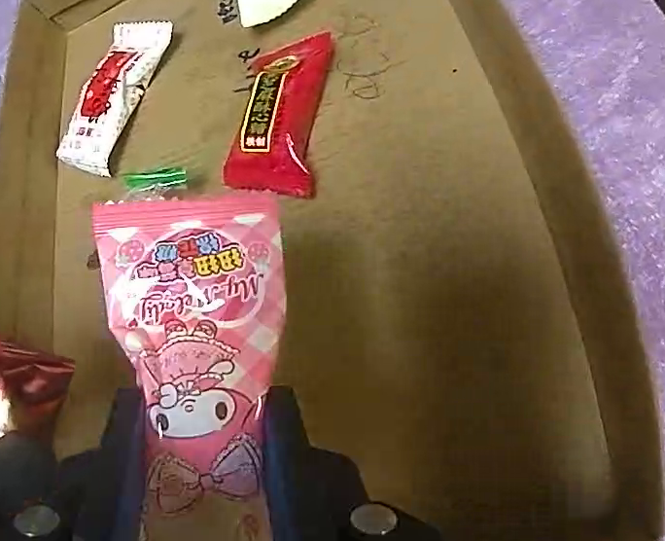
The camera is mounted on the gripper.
Please tell me the depth of the pink cartoon packet as seen from the camera. Use inches. Round it. Write "N/A" for anything that's not in the picture. Answer: 5 inches
